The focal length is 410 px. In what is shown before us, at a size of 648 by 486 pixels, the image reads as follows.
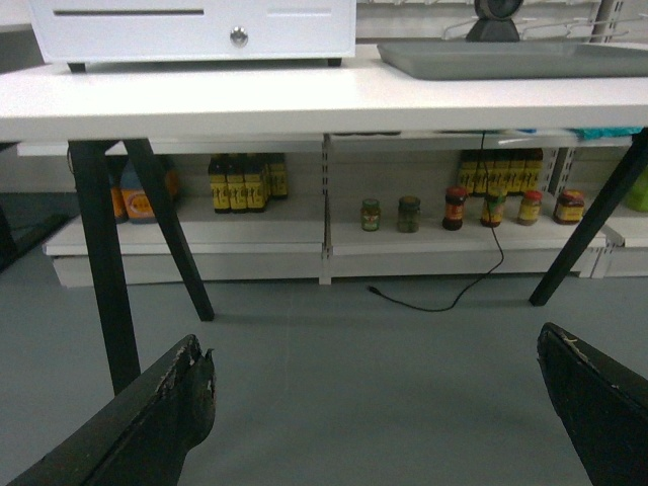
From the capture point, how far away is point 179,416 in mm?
89

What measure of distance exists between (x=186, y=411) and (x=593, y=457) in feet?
0.295

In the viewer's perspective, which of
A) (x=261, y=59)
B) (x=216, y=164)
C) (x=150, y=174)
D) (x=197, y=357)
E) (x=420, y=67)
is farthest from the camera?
(x=216, y=164)

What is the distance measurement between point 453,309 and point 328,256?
0.429 metres

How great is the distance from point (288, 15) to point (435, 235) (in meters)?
0.955

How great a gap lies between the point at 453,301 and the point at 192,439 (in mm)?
1299

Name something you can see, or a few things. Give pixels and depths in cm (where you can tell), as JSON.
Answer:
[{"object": "white cash drawer", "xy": [191, 26], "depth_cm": 51.4}, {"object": "dull grey tray", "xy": [506, 62]}]

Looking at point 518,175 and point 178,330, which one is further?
point 518,175

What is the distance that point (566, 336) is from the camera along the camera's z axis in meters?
0.092

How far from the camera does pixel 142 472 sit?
0.244 feet

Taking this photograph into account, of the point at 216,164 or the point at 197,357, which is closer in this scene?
the point at 197,357

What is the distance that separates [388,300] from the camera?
1335mm

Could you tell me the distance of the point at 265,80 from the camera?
0.474 meters

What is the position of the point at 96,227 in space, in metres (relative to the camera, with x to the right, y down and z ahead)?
(-0.357, -0.037, 0.621)

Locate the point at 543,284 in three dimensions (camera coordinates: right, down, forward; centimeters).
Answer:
(64.5, 10.0, 124.4)

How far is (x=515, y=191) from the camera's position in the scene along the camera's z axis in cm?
158.3

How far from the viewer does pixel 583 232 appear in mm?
1061

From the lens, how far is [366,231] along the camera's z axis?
1.384 metres
